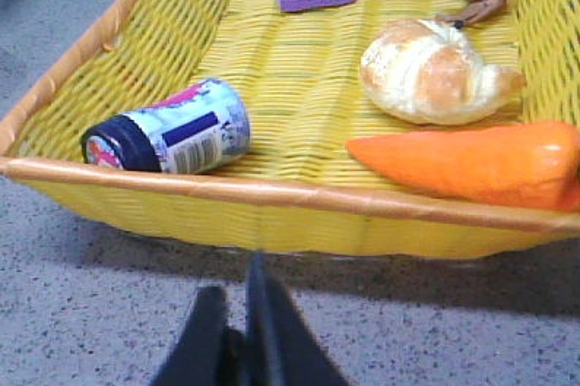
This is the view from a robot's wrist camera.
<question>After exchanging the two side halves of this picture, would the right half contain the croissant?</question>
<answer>No.</answer>
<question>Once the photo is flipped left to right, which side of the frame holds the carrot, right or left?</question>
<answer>Left.</answer>
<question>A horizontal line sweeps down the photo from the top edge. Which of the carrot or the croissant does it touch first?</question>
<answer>The croissant.</answer>
